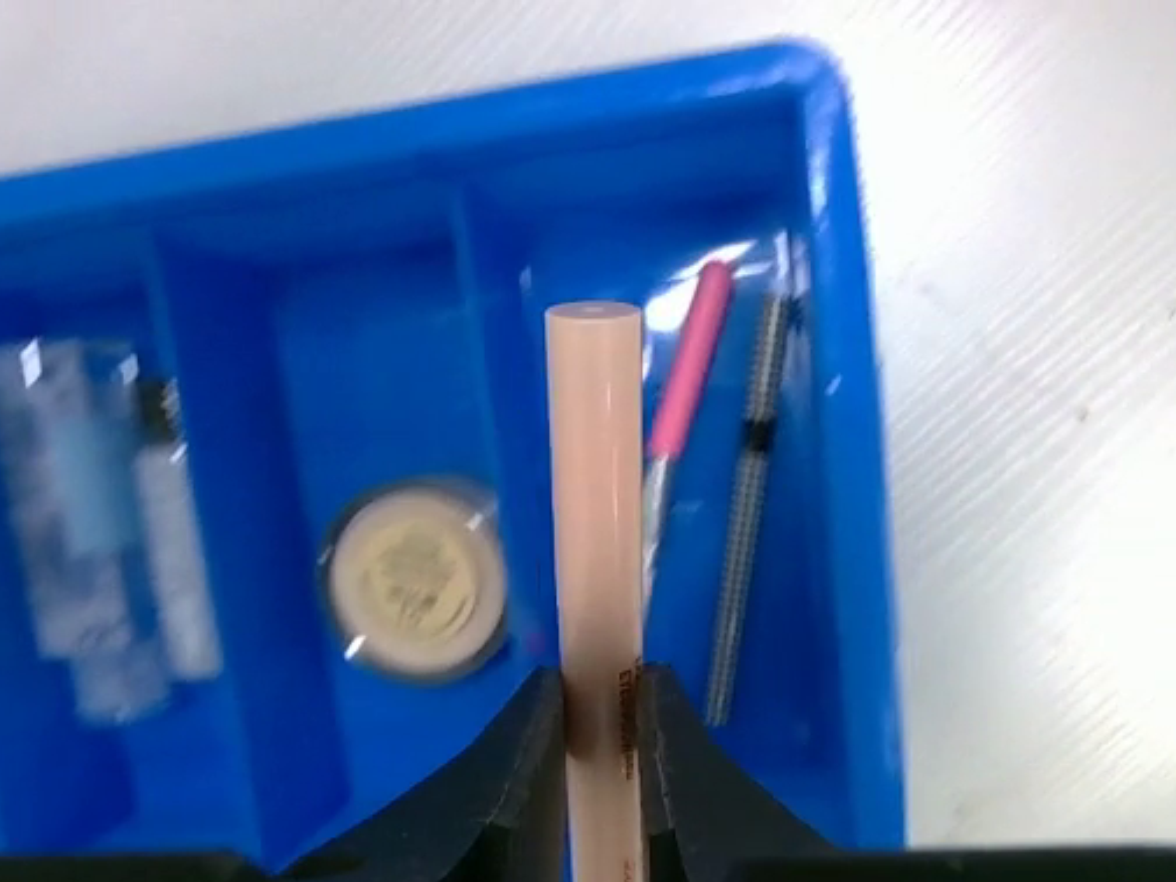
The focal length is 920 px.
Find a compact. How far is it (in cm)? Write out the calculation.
Location: (420, 580)
Endpoints: (414, 482), (414, 680)
Size in pixels = 680 - 482 = 198 px
True size ≈ 5.8 cm
Distance = focal length * true size / size in pixels = 920 * 5.8 / 198 = 26.9 cm
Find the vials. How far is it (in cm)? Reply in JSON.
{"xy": [87, 524], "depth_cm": 26.5}
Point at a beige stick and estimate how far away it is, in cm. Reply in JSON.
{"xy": [592, 445], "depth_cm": 13.0}
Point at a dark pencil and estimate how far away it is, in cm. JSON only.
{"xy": [748, 499], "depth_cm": 27.1}
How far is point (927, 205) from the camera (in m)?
0.262
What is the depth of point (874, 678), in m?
0.203
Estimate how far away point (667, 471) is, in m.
0.274
